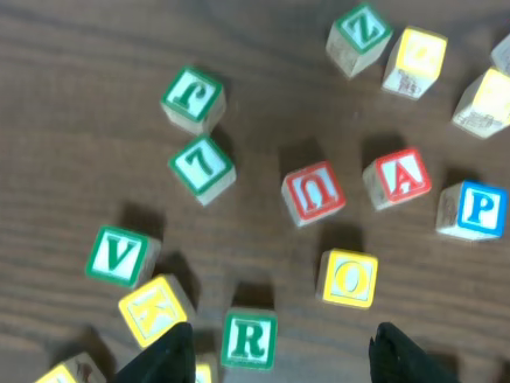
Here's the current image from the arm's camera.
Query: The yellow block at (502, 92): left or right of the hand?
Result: Right
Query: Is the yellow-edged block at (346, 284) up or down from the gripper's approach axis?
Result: Down
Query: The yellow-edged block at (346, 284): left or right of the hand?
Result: Right
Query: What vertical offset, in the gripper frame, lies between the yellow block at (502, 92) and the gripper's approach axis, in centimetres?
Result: Up: 3.2 cm
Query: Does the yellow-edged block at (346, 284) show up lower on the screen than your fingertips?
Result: No
